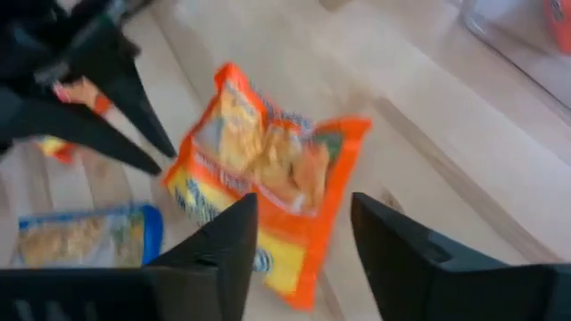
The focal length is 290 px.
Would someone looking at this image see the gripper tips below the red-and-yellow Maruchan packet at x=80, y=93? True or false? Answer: True.
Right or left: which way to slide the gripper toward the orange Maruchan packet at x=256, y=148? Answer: Left.
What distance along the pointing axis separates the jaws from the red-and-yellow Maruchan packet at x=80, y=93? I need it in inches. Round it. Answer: 8in.
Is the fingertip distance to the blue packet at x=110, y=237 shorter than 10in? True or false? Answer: True.
